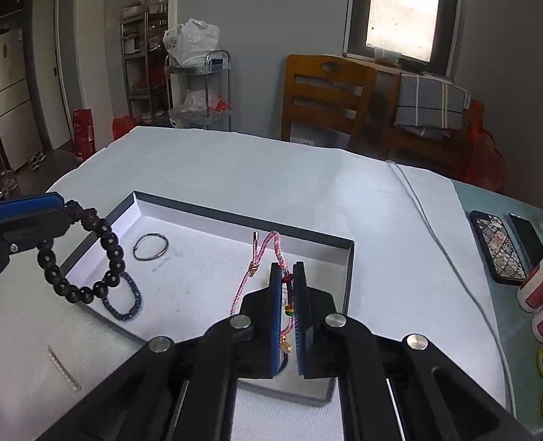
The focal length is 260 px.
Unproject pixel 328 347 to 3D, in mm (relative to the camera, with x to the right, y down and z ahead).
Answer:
(17, 39, 70)

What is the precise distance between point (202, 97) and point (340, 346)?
121.7 centimetres

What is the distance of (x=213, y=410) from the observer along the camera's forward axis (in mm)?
45

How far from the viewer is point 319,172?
444mm

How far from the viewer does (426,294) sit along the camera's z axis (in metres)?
0.255

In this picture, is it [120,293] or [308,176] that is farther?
[308,176]

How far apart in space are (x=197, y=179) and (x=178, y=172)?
0.158 feet

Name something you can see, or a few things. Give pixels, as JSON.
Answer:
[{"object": "pearl hair clip", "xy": [62, 369]}, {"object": "grey cable", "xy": [439, 245]}, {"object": "thin metal ring", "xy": [151, 246]}, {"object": "dark blue bead bracelet", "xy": [126, 303]}, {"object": "pink cord bracelet", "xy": [265, 270]}]

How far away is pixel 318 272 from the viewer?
281 mm

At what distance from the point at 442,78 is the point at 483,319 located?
107.3 cm

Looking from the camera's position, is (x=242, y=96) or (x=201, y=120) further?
(x=242, y=96)

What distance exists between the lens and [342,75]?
0.951 metres

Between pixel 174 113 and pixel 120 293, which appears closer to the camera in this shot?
pixel 120 293

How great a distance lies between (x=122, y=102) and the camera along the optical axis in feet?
6.759

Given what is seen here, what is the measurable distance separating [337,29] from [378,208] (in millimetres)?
991

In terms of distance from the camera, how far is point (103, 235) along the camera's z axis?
14.4 centimetres

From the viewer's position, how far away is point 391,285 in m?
0.267

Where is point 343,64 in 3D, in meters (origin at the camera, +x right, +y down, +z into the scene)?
(0.300, -0.663, 0.926)
